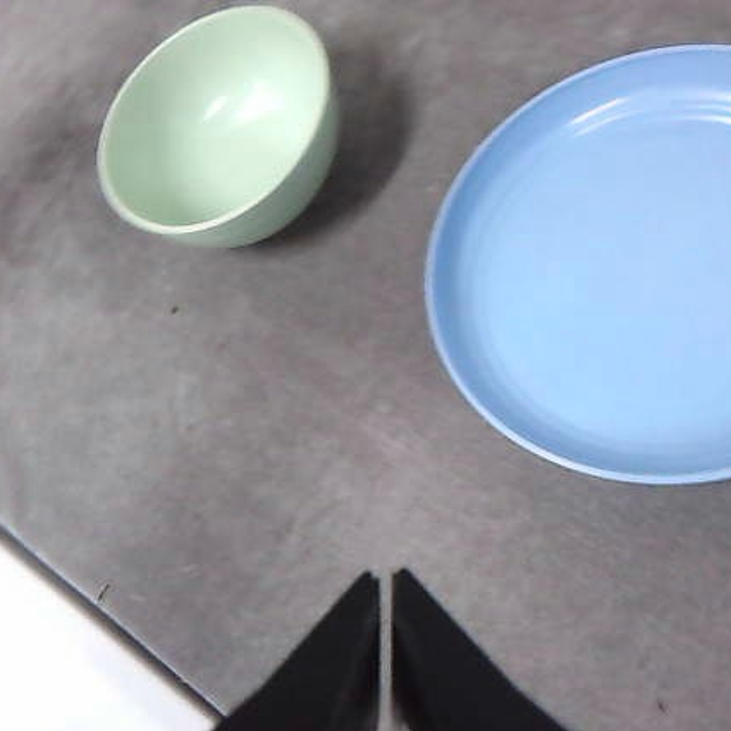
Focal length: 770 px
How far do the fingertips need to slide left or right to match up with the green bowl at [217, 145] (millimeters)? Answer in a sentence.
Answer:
The sideways correction needed to align the end effector with the green bowl at [217, 145] is 98 mm to the left.
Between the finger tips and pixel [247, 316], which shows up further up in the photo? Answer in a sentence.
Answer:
Pixel [247, 316] is further up in the photo.
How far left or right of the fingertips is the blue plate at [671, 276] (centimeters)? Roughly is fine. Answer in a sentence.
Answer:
The side-to-side move that centers the gripper on the blue plate at [671, 276] is 13 cm to the right.
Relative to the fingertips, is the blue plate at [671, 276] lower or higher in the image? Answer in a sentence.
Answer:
In the image, the blue plate at [671, 276] appears higher than the fingertips.
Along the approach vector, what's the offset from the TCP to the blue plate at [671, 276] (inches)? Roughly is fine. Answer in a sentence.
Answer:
The forward offset of the blue plate at [671, 276] from the gripper's fingertips along the tool axis is 9 in.
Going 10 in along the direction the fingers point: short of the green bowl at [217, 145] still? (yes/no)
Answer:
Yes
